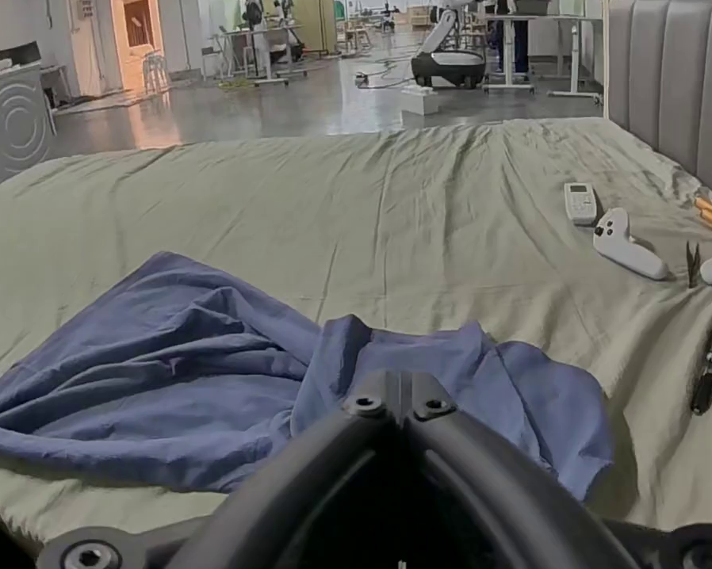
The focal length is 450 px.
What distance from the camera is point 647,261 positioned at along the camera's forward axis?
49.0cm

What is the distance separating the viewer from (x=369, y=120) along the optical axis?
3.403 metres

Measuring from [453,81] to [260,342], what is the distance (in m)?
3.988

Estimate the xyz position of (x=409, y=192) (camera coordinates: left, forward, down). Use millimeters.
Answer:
(-97, 802, -167)

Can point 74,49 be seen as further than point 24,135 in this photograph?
Yes

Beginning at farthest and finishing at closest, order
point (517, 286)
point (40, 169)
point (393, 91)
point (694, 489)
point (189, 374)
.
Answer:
point (393, 91) → point (40, 169) → point (517, 286) → point (189, 374) → point (694, 489)

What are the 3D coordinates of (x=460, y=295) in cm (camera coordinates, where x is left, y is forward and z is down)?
(-12.4, 53.2, 1.6)

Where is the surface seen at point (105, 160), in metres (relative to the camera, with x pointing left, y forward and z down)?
(0.799, 1.250, -0.348)

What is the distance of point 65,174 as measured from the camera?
3.880 ft

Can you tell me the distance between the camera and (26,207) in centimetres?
96.9

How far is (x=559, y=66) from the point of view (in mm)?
4180

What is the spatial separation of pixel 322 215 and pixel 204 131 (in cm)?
355.5

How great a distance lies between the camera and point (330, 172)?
931 millimetres

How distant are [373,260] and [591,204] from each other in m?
0.362

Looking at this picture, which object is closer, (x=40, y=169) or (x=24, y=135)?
(x=40, y=169)

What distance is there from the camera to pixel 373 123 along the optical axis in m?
3.290

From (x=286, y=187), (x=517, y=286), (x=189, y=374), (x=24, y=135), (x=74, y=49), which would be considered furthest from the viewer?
(x=74, y=49)

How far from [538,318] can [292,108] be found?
4148 millimetres

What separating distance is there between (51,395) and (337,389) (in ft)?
0.999

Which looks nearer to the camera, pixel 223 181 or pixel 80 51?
pixel 223 181

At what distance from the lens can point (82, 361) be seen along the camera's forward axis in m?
0.453

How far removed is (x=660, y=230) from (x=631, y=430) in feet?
1.258

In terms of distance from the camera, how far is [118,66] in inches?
259.88
